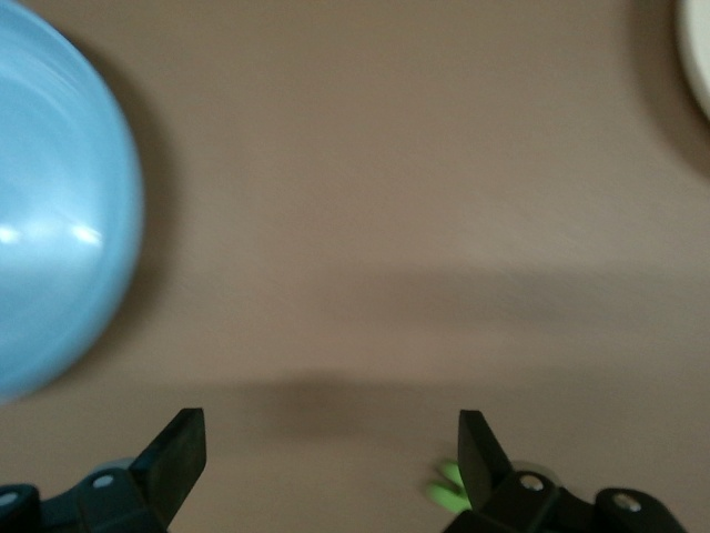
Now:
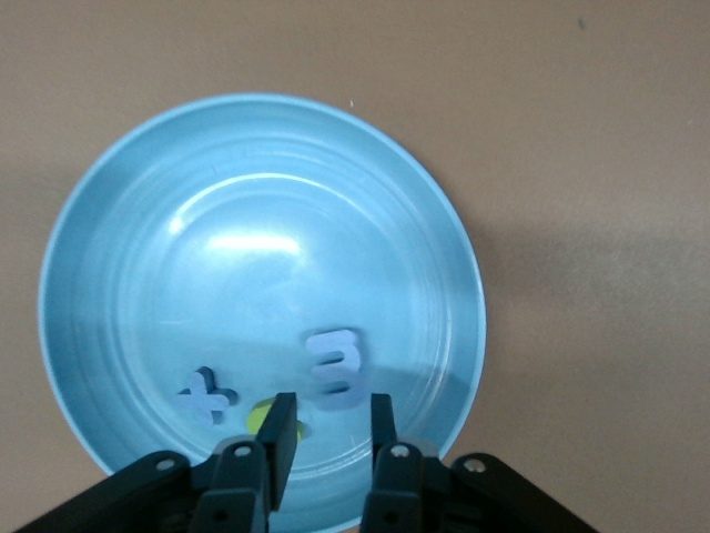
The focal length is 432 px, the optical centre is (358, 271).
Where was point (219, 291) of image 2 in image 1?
out of view
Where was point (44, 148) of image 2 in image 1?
out of view
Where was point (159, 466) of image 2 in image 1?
on the gripper
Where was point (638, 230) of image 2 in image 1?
[294, 90]
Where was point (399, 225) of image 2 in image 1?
[65, 97]
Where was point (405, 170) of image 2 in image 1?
[44, 34]
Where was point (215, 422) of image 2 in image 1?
out of view
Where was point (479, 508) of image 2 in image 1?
on the gripper
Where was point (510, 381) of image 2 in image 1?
[202, 239]
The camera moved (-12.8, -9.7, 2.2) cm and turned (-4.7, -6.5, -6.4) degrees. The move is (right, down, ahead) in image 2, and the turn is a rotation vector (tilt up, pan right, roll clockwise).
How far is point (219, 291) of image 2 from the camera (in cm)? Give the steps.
Match in image 1: out of view, so can't triangulate
Estimated depth ≈ 21.0 cm
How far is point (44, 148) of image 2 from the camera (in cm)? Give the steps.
Match in image 1: out of view, so can't triangulate
Estimated depth ≈ 21.4 cm
